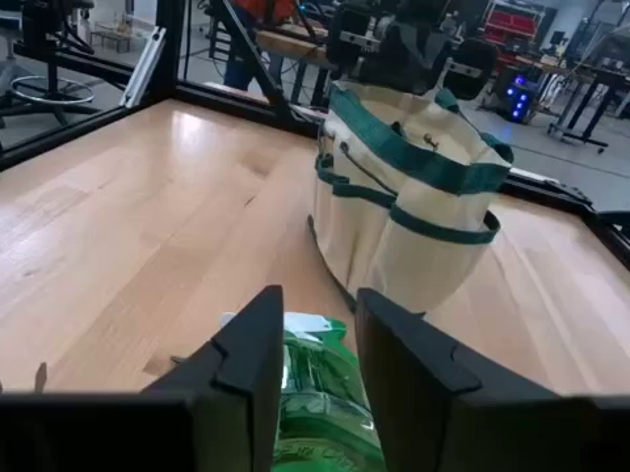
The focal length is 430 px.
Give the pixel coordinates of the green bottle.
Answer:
(319,395)

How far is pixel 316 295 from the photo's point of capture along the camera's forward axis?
0.353 m

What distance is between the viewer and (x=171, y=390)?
56 mm

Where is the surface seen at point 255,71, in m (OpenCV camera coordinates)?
(-0.096, -0.264, 0.674)

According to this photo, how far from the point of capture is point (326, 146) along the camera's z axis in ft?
1.191

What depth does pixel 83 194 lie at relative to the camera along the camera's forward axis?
1.271 ft

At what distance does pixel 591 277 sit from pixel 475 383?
55.1 centimetres

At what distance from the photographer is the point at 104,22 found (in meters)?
3.780

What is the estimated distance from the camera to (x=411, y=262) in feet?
0.977

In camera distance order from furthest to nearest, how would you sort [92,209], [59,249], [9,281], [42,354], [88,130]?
1. [88,130]
2. [92,209]
3. [59,249]
4. [9,281]
5. [42,354]

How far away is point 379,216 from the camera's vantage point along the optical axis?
11.84 inches

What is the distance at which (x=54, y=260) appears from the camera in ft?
0.992

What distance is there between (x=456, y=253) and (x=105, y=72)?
68.2 cm

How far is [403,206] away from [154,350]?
0.184 meters

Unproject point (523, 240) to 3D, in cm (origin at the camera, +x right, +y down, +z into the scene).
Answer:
(26.8, 0.6, 56.9)

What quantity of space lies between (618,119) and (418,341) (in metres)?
6.712

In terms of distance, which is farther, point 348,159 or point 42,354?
point 348,159

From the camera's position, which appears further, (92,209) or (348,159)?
(92,209)
